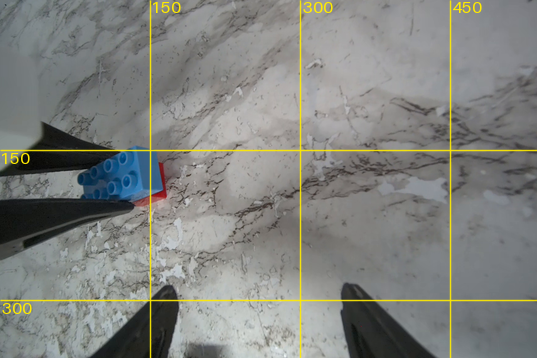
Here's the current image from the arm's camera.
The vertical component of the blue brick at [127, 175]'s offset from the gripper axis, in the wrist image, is 2.6 cm up.
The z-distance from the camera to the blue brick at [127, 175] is 14.6 cm.
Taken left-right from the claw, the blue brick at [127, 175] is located 9.1 cm left.
